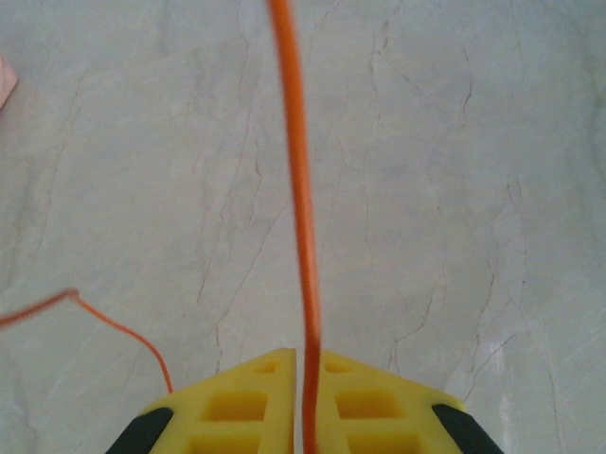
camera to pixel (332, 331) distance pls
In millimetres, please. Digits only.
178
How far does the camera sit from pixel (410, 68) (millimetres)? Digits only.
258
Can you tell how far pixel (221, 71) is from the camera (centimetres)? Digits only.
26.4
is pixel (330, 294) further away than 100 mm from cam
yes
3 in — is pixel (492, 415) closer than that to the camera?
no
